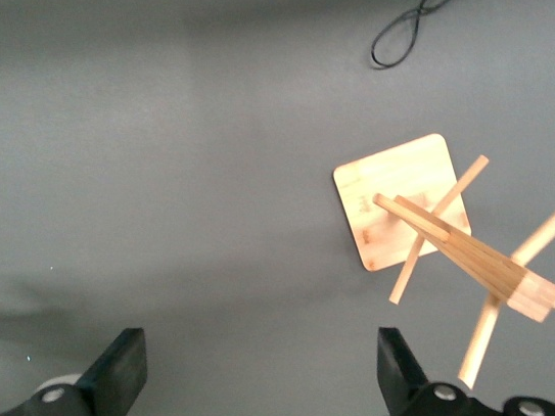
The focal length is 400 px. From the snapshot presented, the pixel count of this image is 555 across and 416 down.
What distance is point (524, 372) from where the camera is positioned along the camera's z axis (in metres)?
0.600

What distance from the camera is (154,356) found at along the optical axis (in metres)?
0.628

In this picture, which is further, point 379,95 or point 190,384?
point 190,384

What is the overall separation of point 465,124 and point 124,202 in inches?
19.81

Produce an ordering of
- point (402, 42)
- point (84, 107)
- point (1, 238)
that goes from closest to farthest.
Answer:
point (402, 42)
point (84, 107)
point (1, 238)

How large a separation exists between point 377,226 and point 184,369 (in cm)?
37.6

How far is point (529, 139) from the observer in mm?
542

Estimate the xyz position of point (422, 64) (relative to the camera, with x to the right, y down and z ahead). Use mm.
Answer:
(198, -196, 534)

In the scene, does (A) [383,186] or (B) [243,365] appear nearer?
(A) [383,186]

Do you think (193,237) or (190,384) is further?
(190,384)

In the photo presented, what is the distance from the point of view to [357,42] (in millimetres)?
533

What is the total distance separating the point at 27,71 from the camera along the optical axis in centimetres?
56.3

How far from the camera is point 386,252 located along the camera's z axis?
1.870 feet

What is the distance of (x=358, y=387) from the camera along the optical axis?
2.030 feet

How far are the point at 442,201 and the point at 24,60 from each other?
59.4 cm

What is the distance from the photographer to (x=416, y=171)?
54.7 centimetres

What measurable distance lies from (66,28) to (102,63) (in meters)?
0.070

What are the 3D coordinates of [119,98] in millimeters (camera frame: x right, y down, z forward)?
(-227, -157, 563)

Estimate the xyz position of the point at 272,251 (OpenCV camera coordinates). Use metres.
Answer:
(-0.007, 0.065, 0.589)

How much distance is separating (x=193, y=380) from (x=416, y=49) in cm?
59.6

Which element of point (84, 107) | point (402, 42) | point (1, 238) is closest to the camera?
point (402, 42)

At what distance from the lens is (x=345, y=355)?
61.1 centimetres

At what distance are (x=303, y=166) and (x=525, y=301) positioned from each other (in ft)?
1.201
